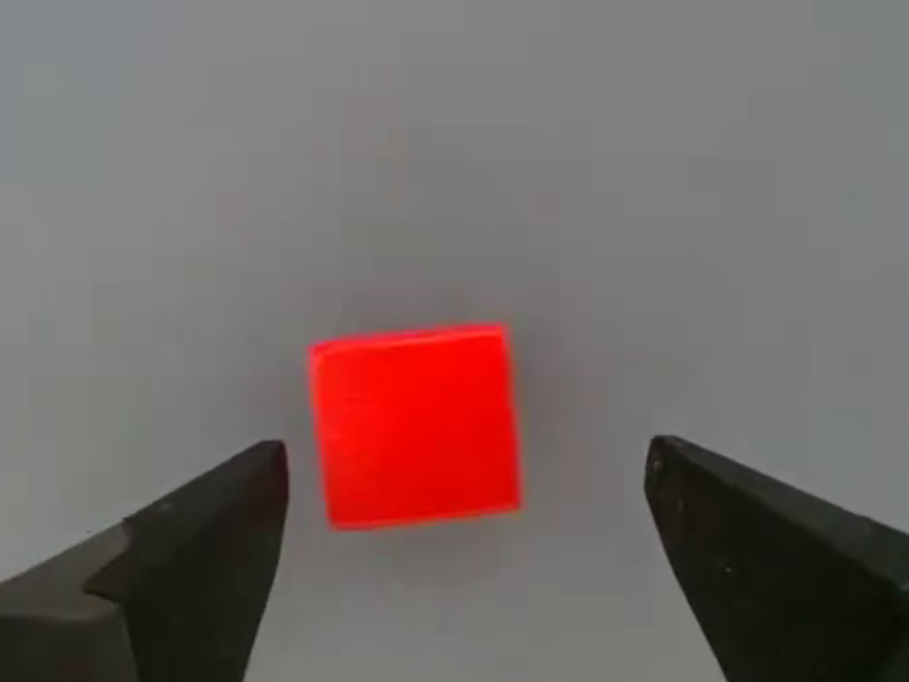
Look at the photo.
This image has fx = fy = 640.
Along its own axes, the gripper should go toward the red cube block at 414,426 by 1cm left and 1cm up.
